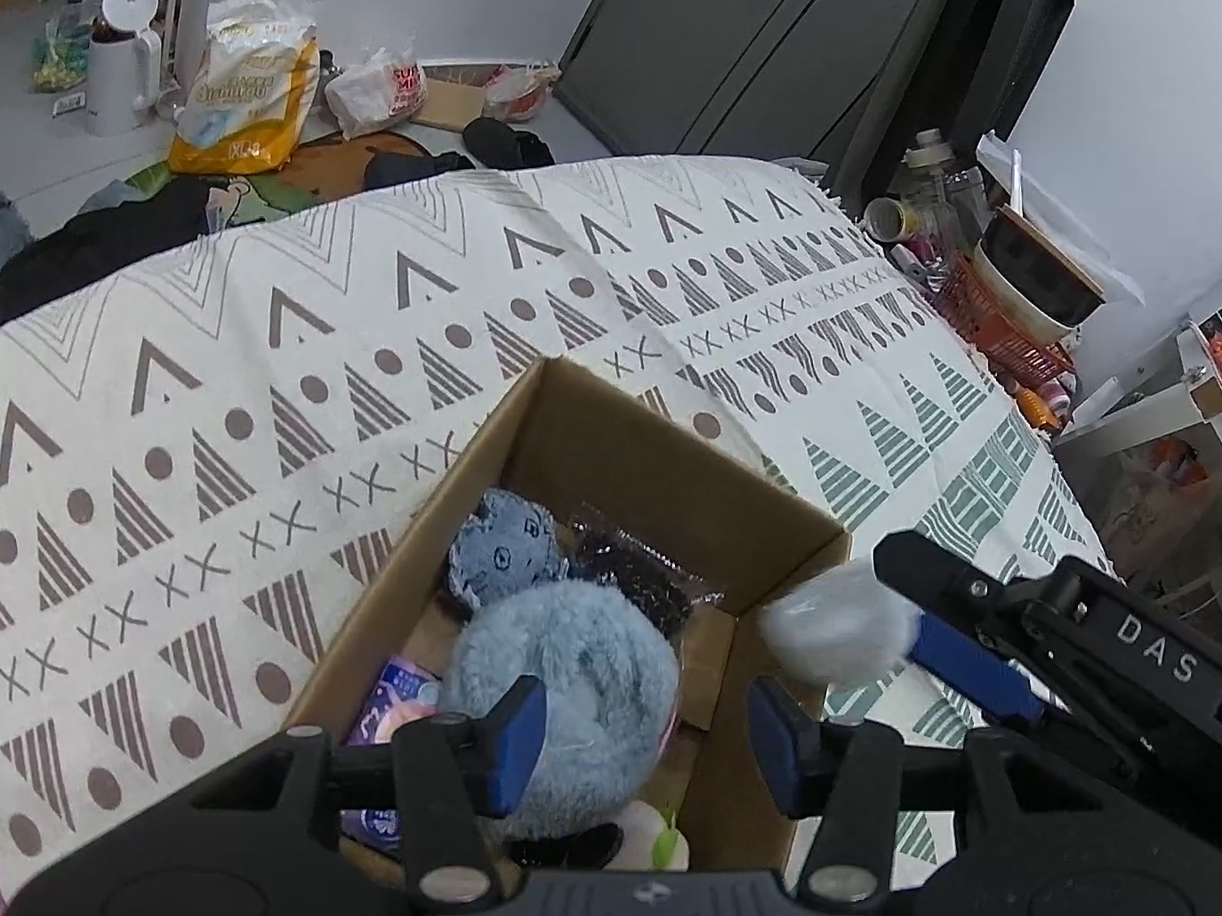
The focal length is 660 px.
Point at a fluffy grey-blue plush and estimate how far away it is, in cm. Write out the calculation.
Position in the image: (604, 663)
Opposite edges: (525, 590), (608, 819)
Apparent size = sqrt((608 - 525)**2 + (819 - 590)**2) = 244 px
Physical size ~ 8.0 cm
Depth = focal length * physical size / apparent size = 660 * 8.0 / 244 = 21.6 cm
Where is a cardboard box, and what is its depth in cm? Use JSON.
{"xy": [565, 438], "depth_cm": 28.9}
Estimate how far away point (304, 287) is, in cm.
31.4
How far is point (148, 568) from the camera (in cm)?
22.8
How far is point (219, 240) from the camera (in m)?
0.299
